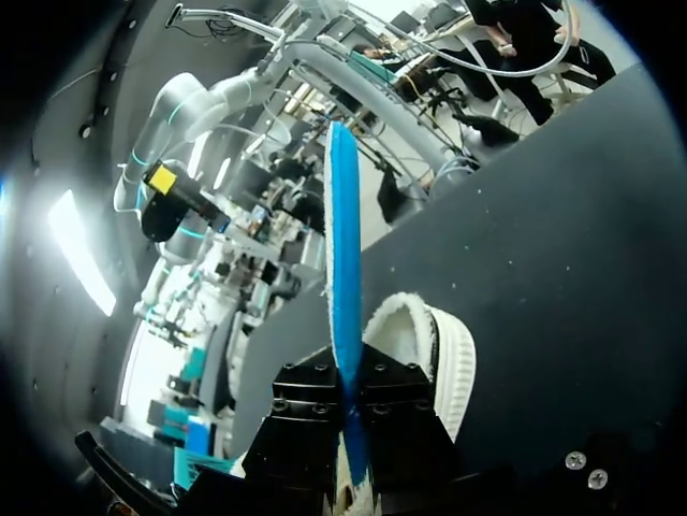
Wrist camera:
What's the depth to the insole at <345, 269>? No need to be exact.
3 inches

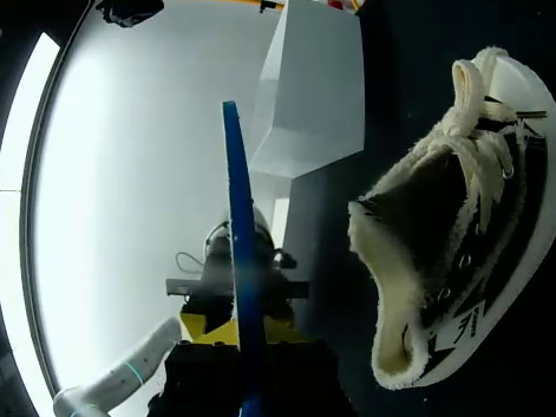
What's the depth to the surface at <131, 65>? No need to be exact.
54 inches

